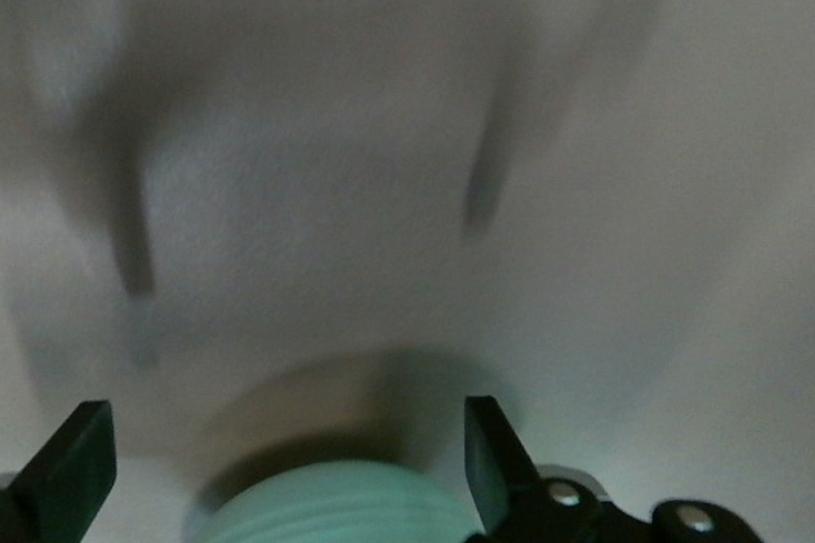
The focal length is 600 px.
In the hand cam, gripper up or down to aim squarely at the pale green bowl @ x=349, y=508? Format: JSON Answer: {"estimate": "down"}
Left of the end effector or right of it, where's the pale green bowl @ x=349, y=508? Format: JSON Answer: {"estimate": "right"}
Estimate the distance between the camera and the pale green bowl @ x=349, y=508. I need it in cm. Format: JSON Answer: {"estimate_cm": 16.9}
